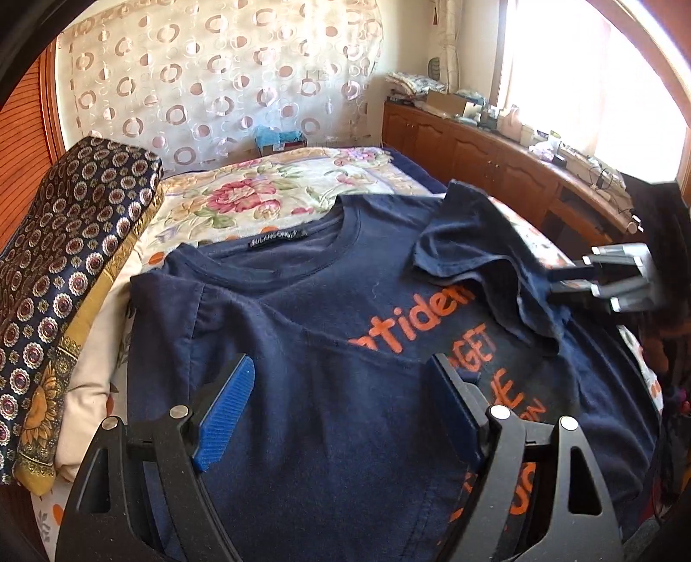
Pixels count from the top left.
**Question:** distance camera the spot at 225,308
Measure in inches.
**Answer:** 6.3

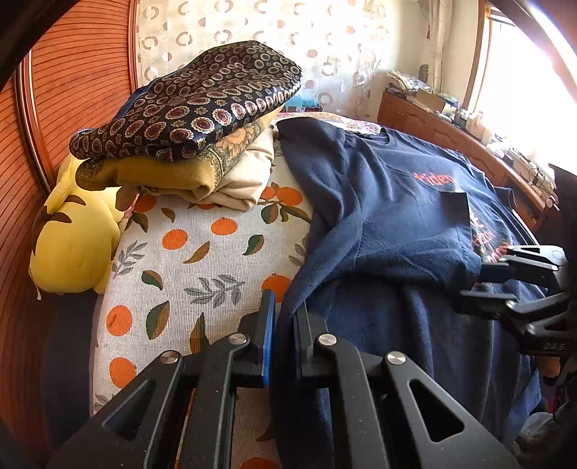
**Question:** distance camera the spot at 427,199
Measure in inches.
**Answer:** 8.8

